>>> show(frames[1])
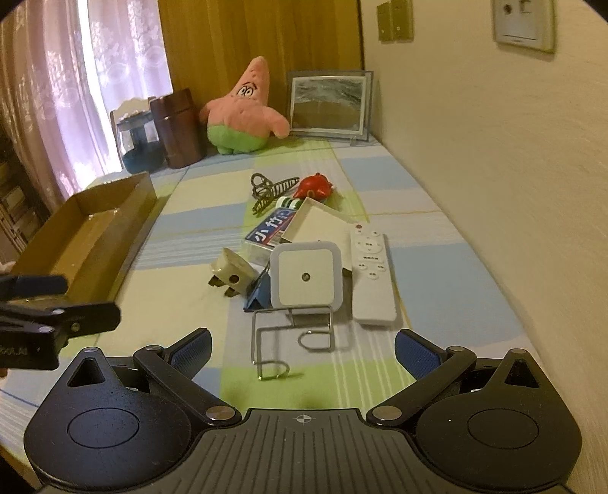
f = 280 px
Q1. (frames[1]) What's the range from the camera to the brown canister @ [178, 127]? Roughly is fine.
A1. 58 cm.

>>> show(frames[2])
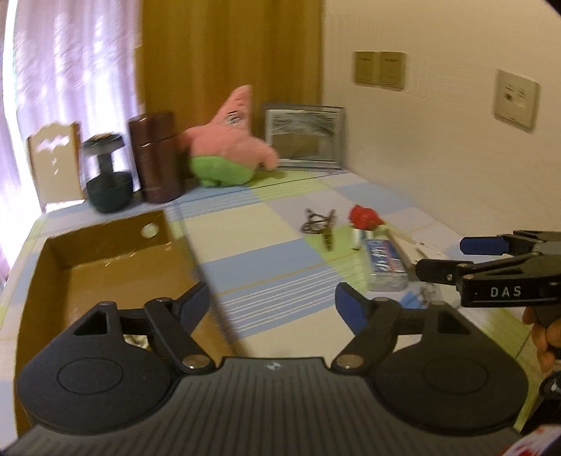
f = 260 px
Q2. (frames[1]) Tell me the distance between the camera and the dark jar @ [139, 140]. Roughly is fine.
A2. 61 cm.

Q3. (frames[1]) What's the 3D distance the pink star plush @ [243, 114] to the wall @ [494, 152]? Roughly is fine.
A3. 51 cm.

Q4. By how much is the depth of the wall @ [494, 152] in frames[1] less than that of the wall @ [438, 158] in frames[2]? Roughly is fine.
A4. 21 cm.

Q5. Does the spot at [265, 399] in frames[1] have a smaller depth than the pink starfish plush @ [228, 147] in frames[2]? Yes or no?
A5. Yes.

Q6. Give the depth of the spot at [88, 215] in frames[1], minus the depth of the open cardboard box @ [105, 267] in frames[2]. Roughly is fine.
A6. 16 cm.

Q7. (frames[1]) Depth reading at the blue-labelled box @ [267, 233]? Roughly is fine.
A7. 33 cm.

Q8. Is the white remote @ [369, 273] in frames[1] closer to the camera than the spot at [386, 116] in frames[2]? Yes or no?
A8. Yes.

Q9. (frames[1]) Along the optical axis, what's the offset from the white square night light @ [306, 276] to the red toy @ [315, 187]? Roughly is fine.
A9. 13 cm.

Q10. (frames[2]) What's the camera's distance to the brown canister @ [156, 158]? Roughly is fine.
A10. 50 cm.

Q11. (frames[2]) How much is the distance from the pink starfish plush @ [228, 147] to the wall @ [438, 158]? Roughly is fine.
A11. 44 cm.

